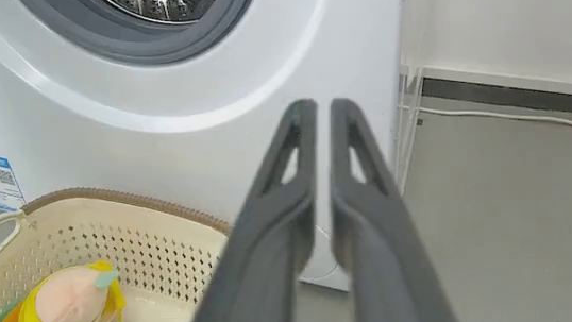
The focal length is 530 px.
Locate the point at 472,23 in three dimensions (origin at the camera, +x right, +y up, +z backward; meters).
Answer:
(0.353, 0.259, -0.954)

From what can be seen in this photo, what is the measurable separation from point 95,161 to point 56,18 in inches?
7.35

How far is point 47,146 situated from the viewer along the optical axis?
0.701 m

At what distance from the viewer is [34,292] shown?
1.902 feet

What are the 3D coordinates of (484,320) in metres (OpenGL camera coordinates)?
(0.246, -0.196, -0.673)

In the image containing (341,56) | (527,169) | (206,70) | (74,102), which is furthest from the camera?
(527,169)

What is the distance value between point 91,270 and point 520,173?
67.6cm

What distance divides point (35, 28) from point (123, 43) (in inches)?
4.62

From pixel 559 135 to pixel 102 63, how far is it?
80.3cm

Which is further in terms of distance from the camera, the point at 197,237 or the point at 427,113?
the point at 427,113

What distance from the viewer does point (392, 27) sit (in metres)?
0.441

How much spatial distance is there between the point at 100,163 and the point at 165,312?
206 mm

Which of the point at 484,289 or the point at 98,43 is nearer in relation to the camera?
the point at 98,43

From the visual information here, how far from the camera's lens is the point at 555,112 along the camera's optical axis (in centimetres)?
99.8

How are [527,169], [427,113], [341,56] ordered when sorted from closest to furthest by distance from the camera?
1. [341,56]
2. [527,169]
3. [427,113]

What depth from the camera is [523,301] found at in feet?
2.265

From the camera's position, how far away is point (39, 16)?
0.597 metres

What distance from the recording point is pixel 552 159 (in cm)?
90.1

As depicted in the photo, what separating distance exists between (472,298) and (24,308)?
0.528 meters

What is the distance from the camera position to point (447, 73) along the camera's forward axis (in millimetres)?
1030

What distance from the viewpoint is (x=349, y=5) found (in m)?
0.443

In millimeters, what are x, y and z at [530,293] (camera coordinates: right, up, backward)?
(318, -172, -697)
